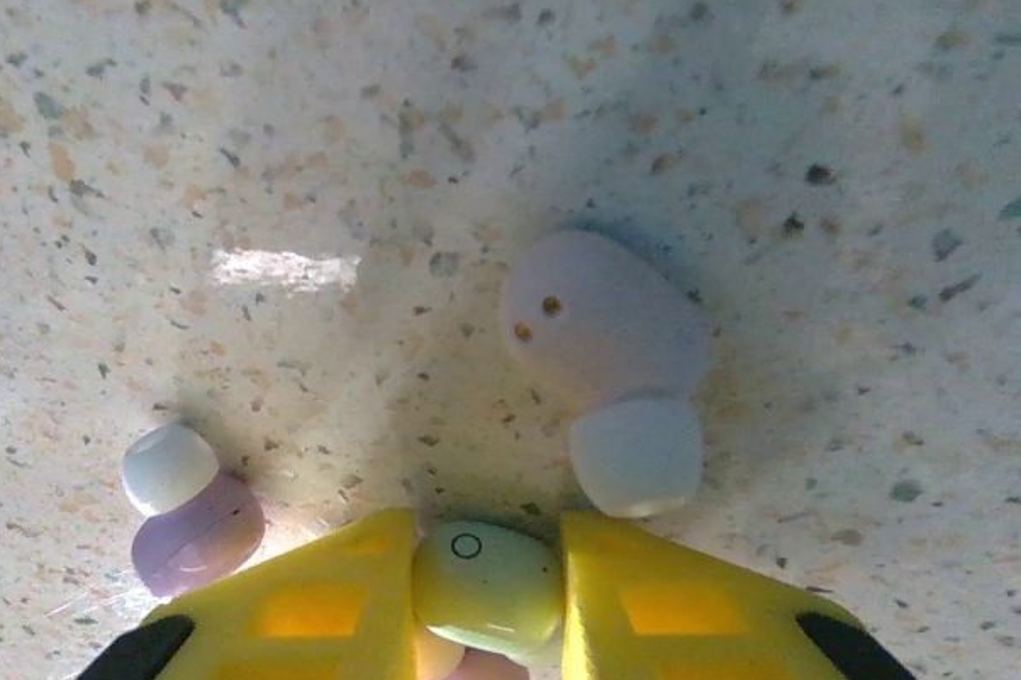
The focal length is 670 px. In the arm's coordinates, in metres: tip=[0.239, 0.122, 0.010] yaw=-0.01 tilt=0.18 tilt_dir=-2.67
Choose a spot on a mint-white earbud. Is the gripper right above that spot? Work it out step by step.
Mint-white earbud: pixel (484, 590)
Spot straight below the gripper: (490, 546)
Gap right in the picture ≈ 0.001 m
Gap up in the picture ≈ 0.003 m
Picture right, in the arm's axes = (cos(yaw), sin(yaw)) = (cos(-0.01), sin(-0.01)) = (1.000, -0.010)
Picture up, in the arm's axes = (-sin(yaw), cos(yaw)) = (0.010, 1.000)
Move = gap right * picture right + gap up * picture up = 0.001 * (1.000, -0.010) + 0.003 * (0.010, 1.000) = (0.001, 0.003) m
New position = tip + move = (0.239, 0.122) + (0.001, 0.003) = (0.240, 0.125) m
Distance to move = sqrt(0.001^2 + 0.003^2) = 0.003 m
Lined up (within 0.02 m)? 0.003 < 0.02, so yes
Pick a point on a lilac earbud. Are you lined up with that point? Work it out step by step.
Lilac earbud: pixel (602, 331)
Spot straight below the gripper: (490, 546)
Gap right in the picture ≈ 0.013 m
Gap up in the picture ≈ 0.039 m
Picture right, in the arm's axes = (cos(yaw), sin(yaw)) = (cos(-0.01), sin(-0.01)) = (1.000, -0.010)
Picture up, in the arm's axes = (-sin(yaw), cos(yaw)) = (0.010, 1.000)
Move = gap right * picture right + gap up * picture up = 0.013 * (1.000, -0.010) + 0.039 * (0.010, 1.000) = (0.013, 0.039) m
New position = tip + move = (0.239, 0.122) + (0.013, 0.039) = (0.252, 0.161) m
Distance to move = sqrt(0.013^2 + 0.039^2) = 0.041 m
Lined up (within 0.02 m)? 0.041 >= 0.02, so no
